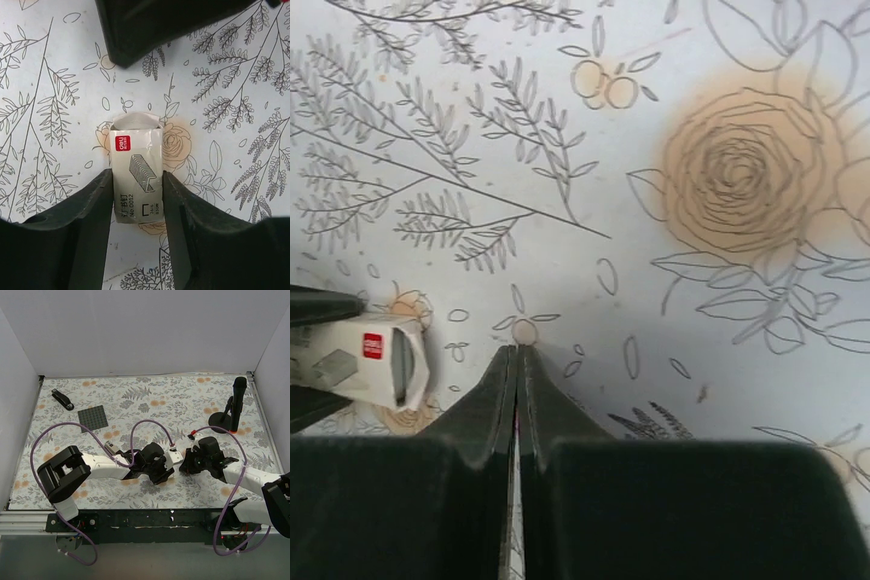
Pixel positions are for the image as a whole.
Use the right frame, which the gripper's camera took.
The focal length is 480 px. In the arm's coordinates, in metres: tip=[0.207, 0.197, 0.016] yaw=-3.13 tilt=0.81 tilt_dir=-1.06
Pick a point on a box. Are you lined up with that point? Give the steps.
Box: pixel (359, 359)
Going straight down, the gripper lands at: (525, 352)
Gap right in the picture: about -0.055 m
Gap up in the picture: about -0.005 m
Picture right, in the arm's axes = (cos(yaw), sin(yaw)) = (cos(-3.13), sin(-3.13)) = (-1.000, -0.012)
Picture up, in the arm's axes = (-sin(yaw), cos(yaw)) = (0.012, -1.000)
Move = gap right * picture right + gap up * picture up = -0.055 * (-1.000, -0.012) + (-0.005) * (0.012, -1.000) = (0.055, 0.006) m
Goal = tip + move = (0.207, 0.197) + (0.055, 0.006) = (0.262, 0.203) m
Length of the move = sqrt(0.055^2 + 0.006^2) = 0.055 m
Lined up (within 0.02 m)? 0.055 >= 0.02, so no
